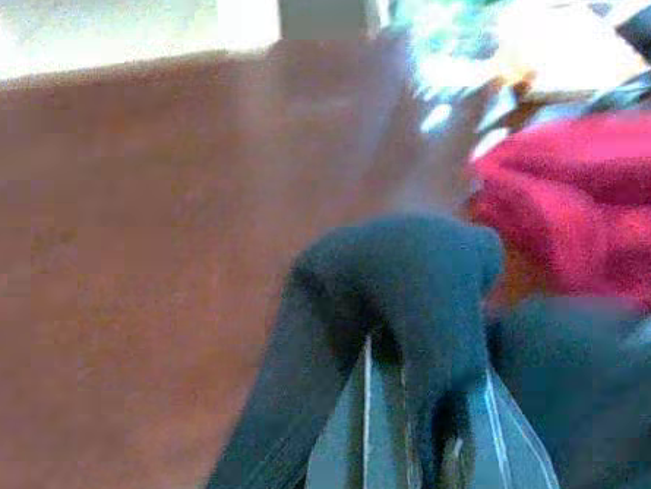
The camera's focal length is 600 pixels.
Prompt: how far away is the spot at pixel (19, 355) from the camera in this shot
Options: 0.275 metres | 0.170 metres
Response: 0.275 metres

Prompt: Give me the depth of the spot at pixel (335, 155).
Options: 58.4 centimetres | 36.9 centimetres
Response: 36.9 centimetres

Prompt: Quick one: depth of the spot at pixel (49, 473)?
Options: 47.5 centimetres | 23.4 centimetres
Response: 23.4 centimetres

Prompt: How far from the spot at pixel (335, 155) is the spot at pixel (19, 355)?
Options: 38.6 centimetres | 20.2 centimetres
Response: 20.2 centimetres

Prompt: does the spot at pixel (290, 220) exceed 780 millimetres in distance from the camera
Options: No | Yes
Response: No

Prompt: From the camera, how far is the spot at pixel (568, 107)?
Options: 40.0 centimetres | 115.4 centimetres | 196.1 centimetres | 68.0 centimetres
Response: 40.0 centimetres

